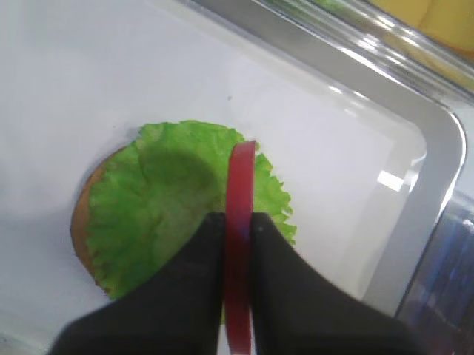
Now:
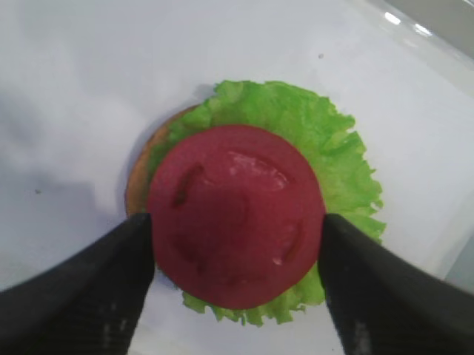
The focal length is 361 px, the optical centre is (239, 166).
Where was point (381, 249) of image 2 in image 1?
on the gripper
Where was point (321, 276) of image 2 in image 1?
on the gripper
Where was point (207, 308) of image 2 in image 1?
hidden
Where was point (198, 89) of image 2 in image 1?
[129, 131]
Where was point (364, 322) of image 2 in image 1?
on the gripper
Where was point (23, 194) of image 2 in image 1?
out of view
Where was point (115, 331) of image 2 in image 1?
on the gripper
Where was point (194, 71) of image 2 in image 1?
[125, 117]
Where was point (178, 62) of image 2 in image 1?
[110, 111]
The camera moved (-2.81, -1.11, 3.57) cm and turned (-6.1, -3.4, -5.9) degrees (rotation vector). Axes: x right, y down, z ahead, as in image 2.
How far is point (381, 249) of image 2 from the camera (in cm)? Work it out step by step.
Match in image 1: it moves with the camera, so can't triangulate
Depth by eye ≈ 9.3 cm
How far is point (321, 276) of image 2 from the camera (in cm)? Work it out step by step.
Match in image 1: it moves with the camera, so can't triangulate
Depth by eye ≈ 12.1 cm
